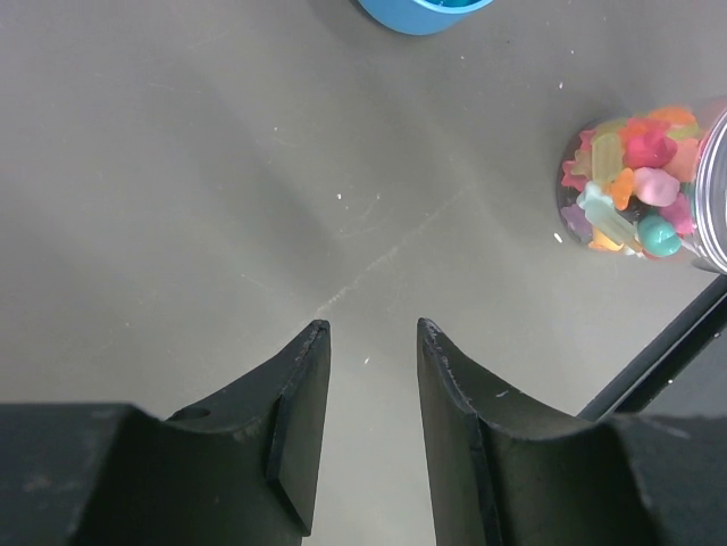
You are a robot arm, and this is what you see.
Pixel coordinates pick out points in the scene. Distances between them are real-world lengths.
[INFO] distance from the spot at (289, 419) to the spot at (253, 164): 16.3 centimetres
[INFO] farther item, the spot at (77, 184) vs the spot at (594, 178): the spot at (594, 178)
[INFO] the spot at (289, 419) range from camera: 7.8 centimetres
[INFO] spatial distance the spot at (607, 191) to the spot at (77, 184): 26.1 centimetres
[INFO] the spot at (594, 178) to the spot at (223, 304) straight line: 21.2 centimetres
[INFO] sensor-to-spot at (253, 164) distance: 21.5 centimetres
[INFO] distance from camera to the spot at (607, 191): 23.9 centimetres
[INFO] the spot at (223, 304) depth from viewpoint: 22.3 centimetres
